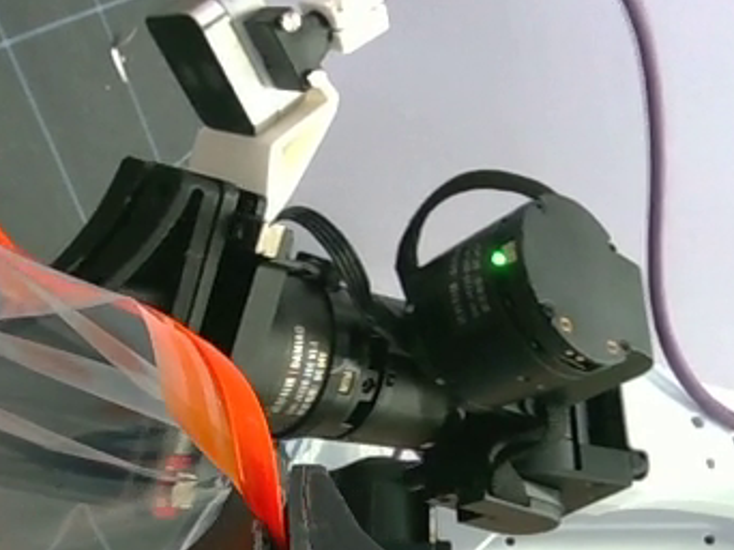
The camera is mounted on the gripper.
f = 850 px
real distance the spot at pixel (x=644, y=351) to the spot at pixel (x=318, y=166) - 52 cm
real distance the spot at pixel (x=599, y=334) to the spot at pixel (x=3, y=33) - 34 cm
measured depth of the spot at pixel (x=119, y=228) - 25 cm
